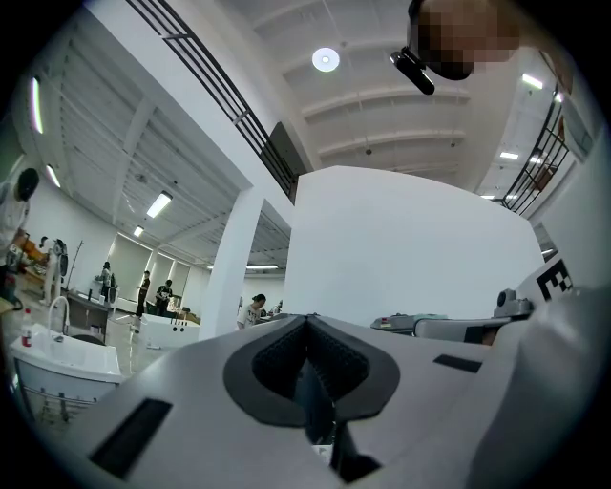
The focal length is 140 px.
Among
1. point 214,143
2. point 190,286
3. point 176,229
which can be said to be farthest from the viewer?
point 190,286

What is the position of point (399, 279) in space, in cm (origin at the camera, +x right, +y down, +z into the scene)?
(108.3, 38.1, 147.9)

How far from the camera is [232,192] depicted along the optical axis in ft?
6.43

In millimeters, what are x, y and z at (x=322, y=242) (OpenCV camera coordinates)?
(235, -63, 2051)

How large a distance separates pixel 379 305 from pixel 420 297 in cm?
48.2

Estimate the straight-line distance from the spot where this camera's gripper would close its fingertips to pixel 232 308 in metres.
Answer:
1.27

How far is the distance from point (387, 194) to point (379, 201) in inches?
7.35

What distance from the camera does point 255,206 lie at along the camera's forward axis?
154.5cm

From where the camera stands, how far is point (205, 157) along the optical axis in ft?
4.50

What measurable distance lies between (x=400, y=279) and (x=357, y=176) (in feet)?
6.12

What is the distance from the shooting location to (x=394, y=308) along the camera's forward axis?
137.7cm

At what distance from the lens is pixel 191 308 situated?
4.76 metres

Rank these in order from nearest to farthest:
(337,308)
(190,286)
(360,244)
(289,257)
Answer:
1. (337,308)
2. (360,244)
3. (289,257)
4. (190,286)

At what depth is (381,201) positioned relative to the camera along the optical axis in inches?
77.42

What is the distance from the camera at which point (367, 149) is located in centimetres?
395.4

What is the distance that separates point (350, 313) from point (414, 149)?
6008 millimetres

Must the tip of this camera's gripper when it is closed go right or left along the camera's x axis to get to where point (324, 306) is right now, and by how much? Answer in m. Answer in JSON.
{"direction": "right", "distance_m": 0.214}

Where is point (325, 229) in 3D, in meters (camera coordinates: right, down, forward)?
(0.286, -0.250, 2.118)

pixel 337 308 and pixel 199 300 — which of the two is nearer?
pixel 337 308

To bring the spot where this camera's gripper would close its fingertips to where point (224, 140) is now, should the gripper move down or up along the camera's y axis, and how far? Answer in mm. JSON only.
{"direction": "up", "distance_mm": 1111}

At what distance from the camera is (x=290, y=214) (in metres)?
2.38

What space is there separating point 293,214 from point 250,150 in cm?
122.5

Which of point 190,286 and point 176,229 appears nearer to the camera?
point 176,229

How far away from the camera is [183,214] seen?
248.6cm

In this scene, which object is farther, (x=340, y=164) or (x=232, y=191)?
(x=340, y=164)

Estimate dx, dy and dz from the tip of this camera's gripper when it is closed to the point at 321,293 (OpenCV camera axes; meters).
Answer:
(0.185, 0.537, 1.636)

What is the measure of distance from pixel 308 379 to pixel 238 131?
239.0cm
